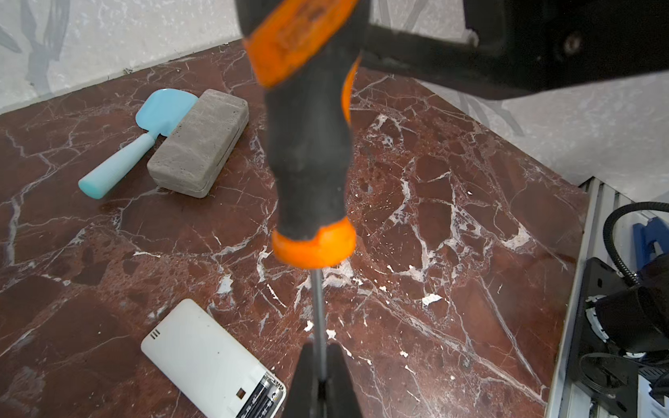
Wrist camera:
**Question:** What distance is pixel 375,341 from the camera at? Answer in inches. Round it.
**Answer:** Close to 12 inches.

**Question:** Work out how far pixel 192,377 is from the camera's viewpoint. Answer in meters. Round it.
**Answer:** Depth: 0.23 meters.

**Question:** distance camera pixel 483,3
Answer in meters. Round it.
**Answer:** Close to 0.09 meters.

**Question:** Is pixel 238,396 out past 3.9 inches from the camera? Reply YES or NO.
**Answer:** YES.

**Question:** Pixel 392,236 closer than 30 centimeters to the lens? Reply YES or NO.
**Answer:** NO.

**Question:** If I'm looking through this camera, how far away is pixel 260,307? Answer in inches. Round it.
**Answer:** 11 inches from the camera.

